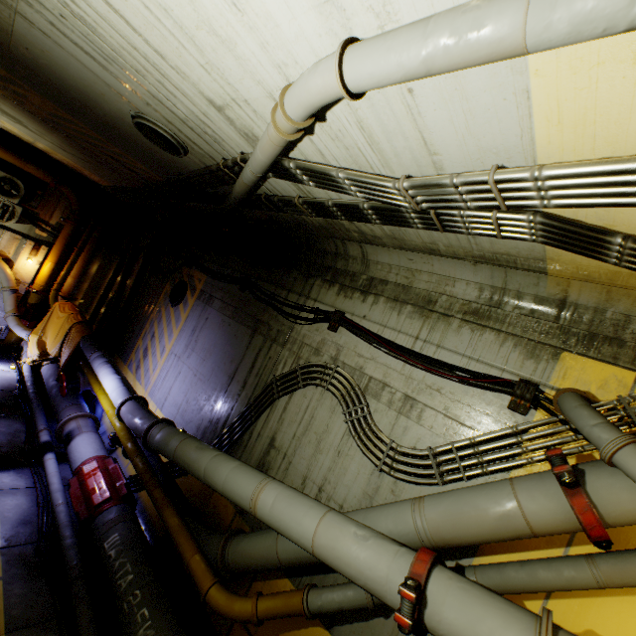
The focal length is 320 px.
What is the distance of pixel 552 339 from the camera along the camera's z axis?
378 centimetres

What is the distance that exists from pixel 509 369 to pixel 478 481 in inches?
54.8

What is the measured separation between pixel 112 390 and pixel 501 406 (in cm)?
783

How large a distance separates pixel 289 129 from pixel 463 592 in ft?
13.6

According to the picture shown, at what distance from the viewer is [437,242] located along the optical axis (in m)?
4.15

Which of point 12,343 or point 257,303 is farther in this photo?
point 12,343

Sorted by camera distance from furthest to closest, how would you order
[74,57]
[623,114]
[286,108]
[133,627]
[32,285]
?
[32,285] > [133,627] > [74,57] > [286,108] > [623,114]

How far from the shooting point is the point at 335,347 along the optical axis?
5578 mm

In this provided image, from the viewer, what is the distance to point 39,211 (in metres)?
12.1

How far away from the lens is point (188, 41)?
2676 mm

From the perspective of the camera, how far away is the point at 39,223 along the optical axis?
1217 centimetres

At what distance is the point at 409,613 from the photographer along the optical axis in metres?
2.58

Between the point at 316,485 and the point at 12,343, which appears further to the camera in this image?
the point at 12,343

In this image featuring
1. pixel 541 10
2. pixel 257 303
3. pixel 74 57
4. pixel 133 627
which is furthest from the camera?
pixel 257 303

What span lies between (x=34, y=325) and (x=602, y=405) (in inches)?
663

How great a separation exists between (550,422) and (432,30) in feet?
12.3

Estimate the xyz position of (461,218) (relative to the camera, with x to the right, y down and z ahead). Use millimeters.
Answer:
(1436, -999, 3180)

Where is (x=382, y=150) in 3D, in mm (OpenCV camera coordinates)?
(582, -1521, 2889)

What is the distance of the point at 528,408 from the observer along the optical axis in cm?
365

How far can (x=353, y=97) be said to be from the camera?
2.06 meters

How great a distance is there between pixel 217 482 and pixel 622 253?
17.1 feet

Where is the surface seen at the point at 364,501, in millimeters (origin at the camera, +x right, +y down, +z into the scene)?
(645, 2561, 4441)

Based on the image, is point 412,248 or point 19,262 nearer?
point 412,248
